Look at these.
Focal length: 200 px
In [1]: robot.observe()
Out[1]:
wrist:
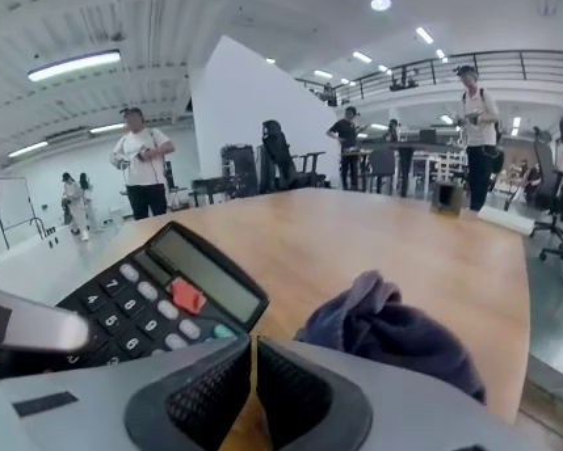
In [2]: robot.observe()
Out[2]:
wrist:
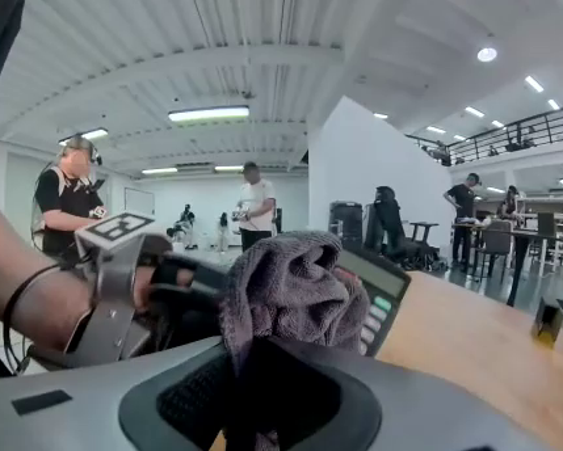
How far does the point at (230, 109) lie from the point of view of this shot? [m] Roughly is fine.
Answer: About 2.5 m.
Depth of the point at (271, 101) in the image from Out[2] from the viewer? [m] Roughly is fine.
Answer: About 2.9 m.
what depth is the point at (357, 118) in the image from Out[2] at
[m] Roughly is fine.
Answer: About 3.7 m.
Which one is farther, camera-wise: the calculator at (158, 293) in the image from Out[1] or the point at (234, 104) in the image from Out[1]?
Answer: The point at (234, 104) in the image from Out[1].
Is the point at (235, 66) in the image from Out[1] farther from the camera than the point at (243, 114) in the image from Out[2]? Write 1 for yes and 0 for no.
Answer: 1
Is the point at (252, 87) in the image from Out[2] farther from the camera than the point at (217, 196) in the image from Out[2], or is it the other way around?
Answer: The point at (217, 196) in the image from Out[2].
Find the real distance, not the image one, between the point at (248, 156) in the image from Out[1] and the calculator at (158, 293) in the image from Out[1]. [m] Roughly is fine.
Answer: About 3.5 m.
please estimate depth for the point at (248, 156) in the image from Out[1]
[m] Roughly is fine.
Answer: About 3.3 m.
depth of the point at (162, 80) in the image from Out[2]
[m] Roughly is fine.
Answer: About 2.0 m.
